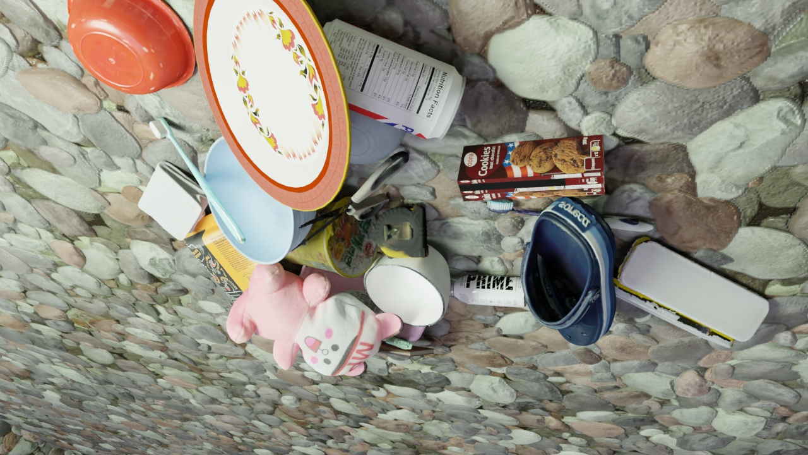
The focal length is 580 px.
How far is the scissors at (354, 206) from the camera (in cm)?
64.3
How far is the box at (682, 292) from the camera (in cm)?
72.6
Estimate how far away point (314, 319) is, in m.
0.731
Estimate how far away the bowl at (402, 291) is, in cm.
77.1
